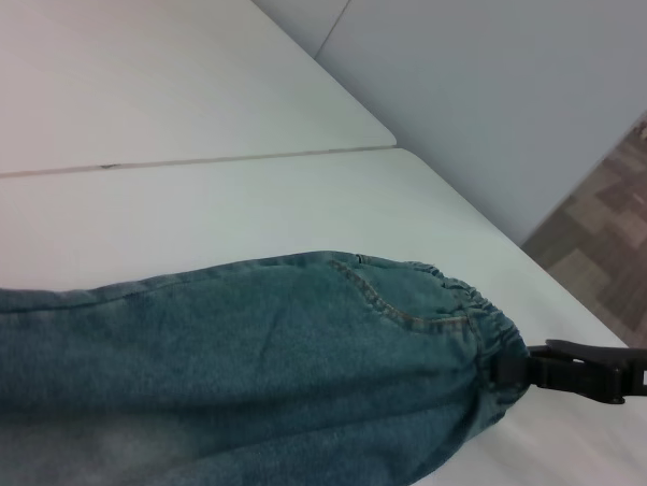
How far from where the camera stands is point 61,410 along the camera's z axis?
0.291 metres

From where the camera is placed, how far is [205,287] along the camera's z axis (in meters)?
0.396

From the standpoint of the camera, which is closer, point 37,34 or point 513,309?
point 37,34

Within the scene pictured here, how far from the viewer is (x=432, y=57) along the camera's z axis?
0.828 meters

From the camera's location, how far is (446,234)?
689 millimetres

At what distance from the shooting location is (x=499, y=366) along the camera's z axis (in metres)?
0.463

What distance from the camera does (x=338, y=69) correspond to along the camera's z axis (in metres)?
0.906

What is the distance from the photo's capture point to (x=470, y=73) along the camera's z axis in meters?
0.805

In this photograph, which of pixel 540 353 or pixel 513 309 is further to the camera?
pixel 513 309

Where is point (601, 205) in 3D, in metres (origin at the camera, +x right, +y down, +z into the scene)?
(1.638, -0.219, 3.899)

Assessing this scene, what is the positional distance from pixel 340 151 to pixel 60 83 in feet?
0.979

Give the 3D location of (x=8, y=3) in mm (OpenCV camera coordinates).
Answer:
(-263, -200, 550)

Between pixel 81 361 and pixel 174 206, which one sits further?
pixel 174 206

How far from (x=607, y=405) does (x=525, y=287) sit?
149mm

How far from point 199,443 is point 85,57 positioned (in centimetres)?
37.1

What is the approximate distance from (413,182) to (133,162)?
1.208 ft

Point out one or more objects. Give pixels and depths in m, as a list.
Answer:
- pale grey wall (501, 77): 0.787 m

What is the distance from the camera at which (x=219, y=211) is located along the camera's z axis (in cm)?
48.7
